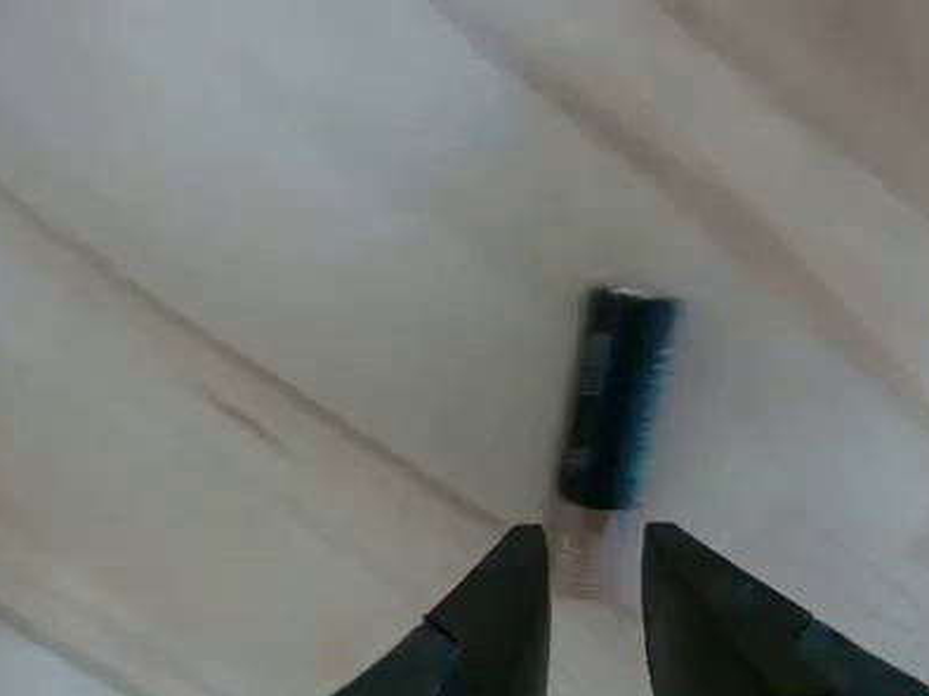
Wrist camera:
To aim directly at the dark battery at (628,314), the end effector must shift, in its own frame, up.
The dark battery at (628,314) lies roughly 0.036 m from the fingertips.
